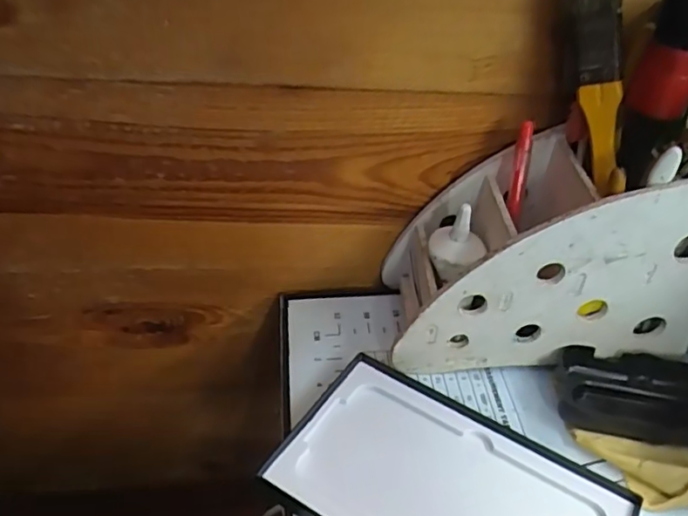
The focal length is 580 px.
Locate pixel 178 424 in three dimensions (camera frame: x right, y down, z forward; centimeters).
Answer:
(-13.7, 13.9, 49.4)

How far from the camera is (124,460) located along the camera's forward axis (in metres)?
0.519

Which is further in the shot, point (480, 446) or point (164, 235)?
point (164, 235)

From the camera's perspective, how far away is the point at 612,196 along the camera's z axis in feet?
0.911

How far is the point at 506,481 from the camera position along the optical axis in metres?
0.300

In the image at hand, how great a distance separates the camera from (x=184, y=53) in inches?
11.81

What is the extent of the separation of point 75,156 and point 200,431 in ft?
0.880

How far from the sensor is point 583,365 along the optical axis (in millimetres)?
345

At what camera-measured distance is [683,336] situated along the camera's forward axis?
1.121 ft

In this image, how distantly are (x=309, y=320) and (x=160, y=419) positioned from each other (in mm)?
188

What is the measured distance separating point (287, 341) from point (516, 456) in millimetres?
154

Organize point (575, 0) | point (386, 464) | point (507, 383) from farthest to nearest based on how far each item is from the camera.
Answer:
point (507, 383) > point (386, 464) > point (575, 0)

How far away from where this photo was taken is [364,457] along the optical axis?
315 mm

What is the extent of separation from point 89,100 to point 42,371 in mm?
230

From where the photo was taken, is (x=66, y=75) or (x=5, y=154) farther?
(x=5, y=154)

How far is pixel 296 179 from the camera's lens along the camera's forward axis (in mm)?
352

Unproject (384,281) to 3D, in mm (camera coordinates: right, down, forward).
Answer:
(28, 16, 402)

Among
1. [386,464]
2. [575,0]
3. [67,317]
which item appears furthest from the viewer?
[67,317]

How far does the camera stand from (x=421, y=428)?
0.324 metres

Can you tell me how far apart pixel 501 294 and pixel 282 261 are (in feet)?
0.495

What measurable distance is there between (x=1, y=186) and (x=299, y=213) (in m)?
0.168

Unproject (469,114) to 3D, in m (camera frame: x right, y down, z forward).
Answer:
(0.072, -0.082, 0.330)

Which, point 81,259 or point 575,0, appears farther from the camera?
point 81,259
